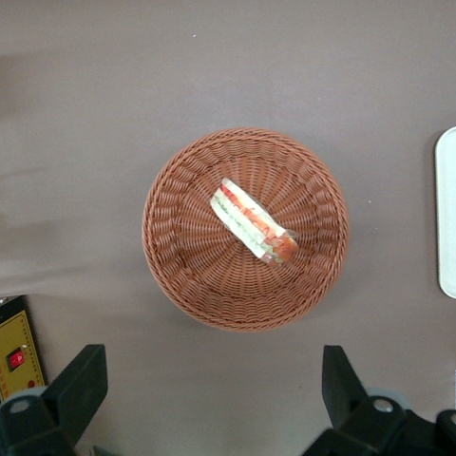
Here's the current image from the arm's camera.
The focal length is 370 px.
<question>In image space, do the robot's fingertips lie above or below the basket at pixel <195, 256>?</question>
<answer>below</answer>
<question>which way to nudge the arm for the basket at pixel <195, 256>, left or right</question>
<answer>left</answer>
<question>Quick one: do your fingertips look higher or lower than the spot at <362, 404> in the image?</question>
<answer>higher</answer>
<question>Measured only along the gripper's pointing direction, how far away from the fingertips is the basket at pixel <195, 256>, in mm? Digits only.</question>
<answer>408</answer>
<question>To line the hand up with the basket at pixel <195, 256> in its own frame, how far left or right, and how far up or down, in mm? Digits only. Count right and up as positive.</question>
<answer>(-63, -53)</answer>
